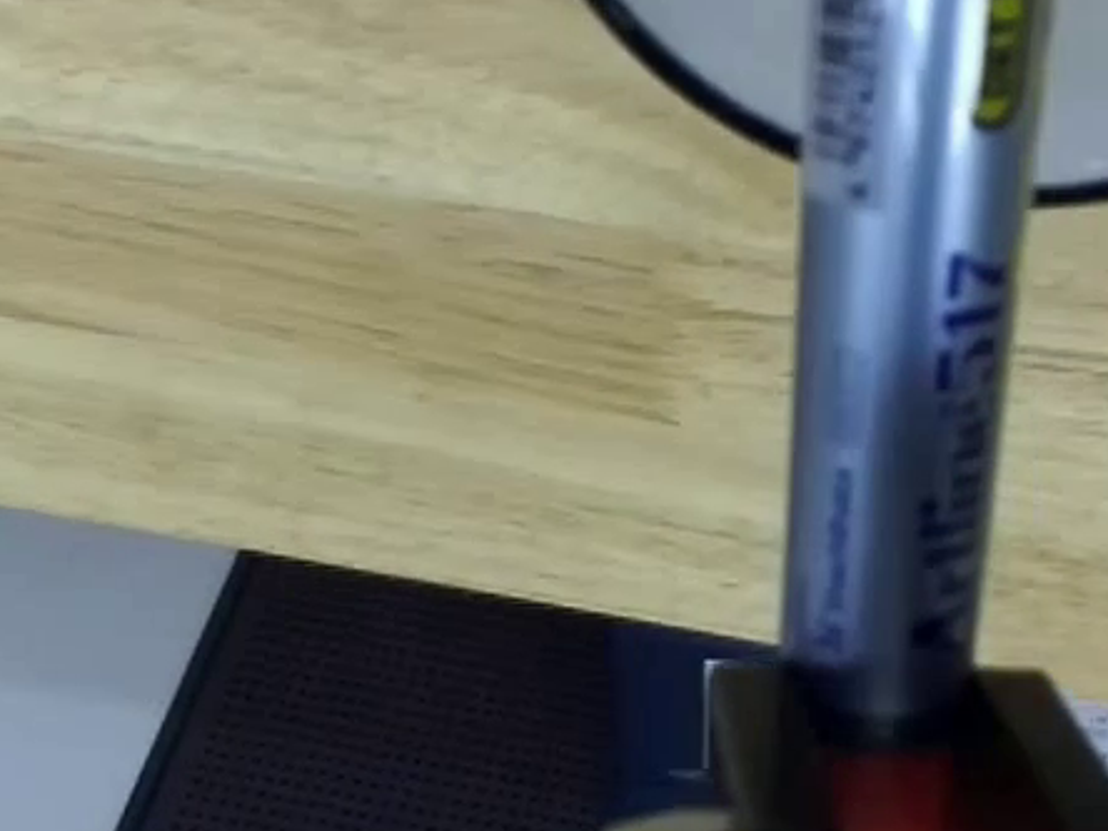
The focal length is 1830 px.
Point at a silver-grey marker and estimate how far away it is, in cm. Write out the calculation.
Pixel: (914, 340)
Endpoints: (801, 194), (1027, 207)
Apparent span = √((1027 − 801)² + (207 − 194)²) = 226 px
Real span ≈ 1.7 cm
Depth = focal length × real span / apparent span = 1830 × 1.7 / 226 = 13.8 cm
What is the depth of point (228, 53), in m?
0.324
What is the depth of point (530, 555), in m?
0.423
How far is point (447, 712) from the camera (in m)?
1.033
